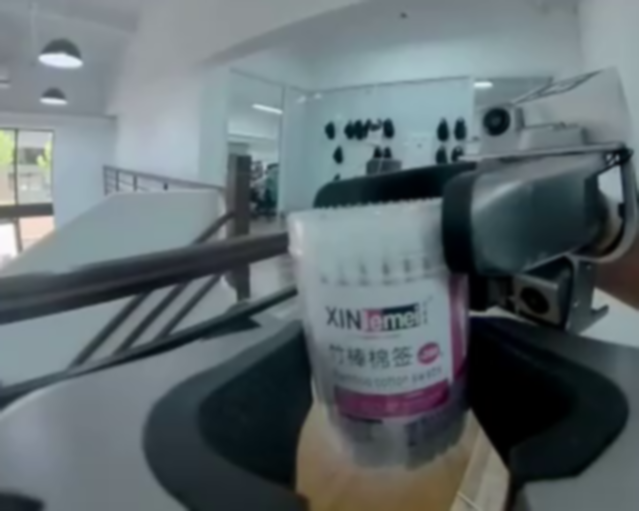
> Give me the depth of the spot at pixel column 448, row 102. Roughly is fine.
9 feet.
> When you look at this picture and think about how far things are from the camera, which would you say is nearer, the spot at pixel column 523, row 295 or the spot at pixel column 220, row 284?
The spot at pixel column 523, row 295.
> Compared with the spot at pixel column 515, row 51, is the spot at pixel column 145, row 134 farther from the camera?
Yes.
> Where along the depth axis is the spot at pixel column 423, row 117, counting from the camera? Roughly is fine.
10 feet.
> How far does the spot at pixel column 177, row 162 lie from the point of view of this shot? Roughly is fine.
11 feet.
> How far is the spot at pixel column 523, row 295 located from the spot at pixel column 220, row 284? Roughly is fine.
8 feet.
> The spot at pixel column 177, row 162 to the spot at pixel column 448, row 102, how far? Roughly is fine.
11 feet.
